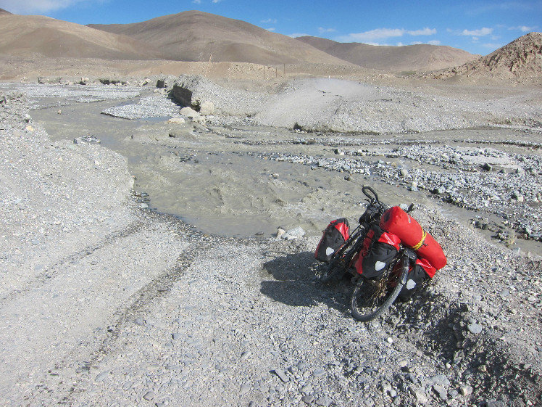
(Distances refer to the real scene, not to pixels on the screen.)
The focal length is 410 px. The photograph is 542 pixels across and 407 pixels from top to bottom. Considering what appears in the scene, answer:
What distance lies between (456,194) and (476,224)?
78.7 inches

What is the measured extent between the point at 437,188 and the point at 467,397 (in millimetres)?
7984

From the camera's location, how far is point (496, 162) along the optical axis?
13.0 m

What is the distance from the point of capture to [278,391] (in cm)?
345

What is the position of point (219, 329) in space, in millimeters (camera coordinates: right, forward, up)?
(-535, 4312, -1320)

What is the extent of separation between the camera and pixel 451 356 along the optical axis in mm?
3691

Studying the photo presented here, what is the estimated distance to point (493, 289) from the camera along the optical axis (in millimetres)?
4613

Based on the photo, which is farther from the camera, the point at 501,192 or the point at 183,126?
the point at 183,126

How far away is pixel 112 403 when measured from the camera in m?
3.19

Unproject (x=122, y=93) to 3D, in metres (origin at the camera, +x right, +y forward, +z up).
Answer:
(-13.00, 36.03, 9.55)

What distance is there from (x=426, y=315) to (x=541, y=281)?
1.76 m

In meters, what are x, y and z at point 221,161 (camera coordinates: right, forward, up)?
(-1.57, 13.09, 1.33)

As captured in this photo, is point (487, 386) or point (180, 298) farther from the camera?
point (180, 298)

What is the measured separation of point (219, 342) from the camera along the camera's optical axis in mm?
4082

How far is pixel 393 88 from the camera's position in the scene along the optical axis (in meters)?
30.4

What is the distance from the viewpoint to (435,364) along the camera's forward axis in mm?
3677

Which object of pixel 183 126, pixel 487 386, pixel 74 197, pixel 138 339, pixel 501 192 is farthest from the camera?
pixel 183 126

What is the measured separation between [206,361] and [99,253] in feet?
10.3

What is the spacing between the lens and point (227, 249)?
6717mm

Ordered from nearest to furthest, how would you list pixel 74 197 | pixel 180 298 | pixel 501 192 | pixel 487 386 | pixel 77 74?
pixel 487 386 < pixel 180 298 < pixel 74 197 < pixel 501 192 < pixel 77 74

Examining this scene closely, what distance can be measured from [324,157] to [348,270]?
945 centimetres

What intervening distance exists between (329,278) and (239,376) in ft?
6.31

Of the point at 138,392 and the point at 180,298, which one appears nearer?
the point at 138,392
